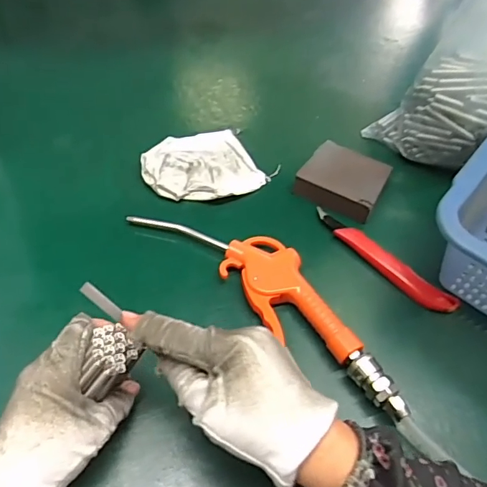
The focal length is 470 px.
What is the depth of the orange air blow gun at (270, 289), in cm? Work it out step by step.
Edge pixels: (138, 216), (400, 420)
True size across the view ≈ 28.6 cm
Apparent size = √((400 − 138)² + (420 − 216)²) = 332 px
Distance = focal length × true size / apparent size = 470 × 28.6 / 332 = 40.5 cm
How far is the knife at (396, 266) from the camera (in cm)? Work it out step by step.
Edge pixels: (316, 210), (457, 309)
True size across the view ≈ 16.0 cm
Apparent size = √((457 − 316)² + (309 − 210)²) = 172 px
Distance = focal length × true size / apparent size = 470 × 16.0 / 172 = 43.7 cm
